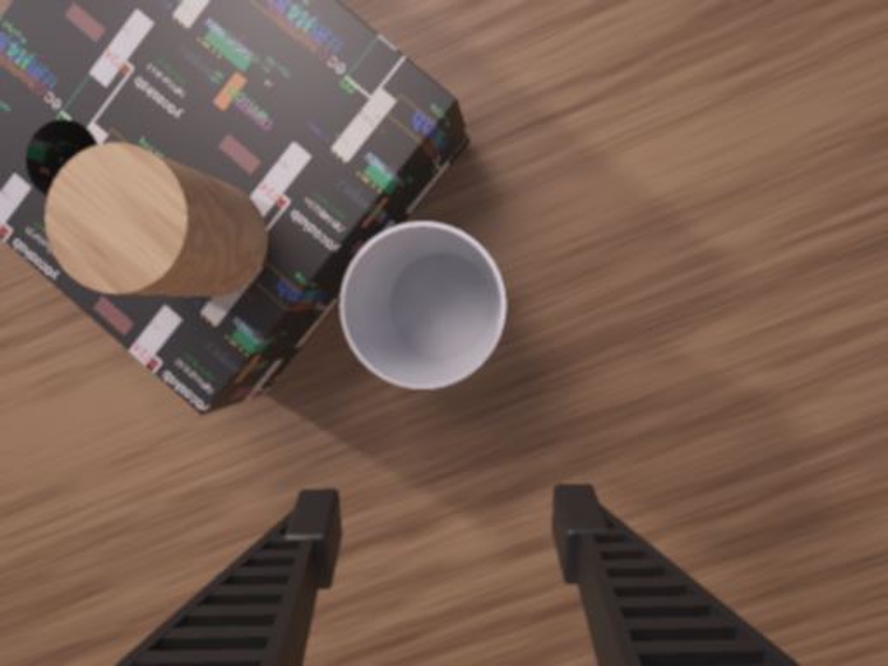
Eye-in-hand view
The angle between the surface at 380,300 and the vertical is 8°.
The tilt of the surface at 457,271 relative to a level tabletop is 0°.
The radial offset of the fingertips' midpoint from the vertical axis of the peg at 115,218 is 10.1 cm.
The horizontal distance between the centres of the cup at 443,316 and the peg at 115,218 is 6.9 cm.
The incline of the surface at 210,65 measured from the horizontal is 0°.
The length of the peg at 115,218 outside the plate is 5.3 cm.
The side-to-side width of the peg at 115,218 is 3.5 cm.
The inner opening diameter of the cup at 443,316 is 4.7 cm.
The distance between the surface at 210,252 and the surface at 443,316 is 9.9 cm.
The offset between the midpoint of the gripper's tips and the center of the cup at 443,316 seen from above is 4.3 cm.
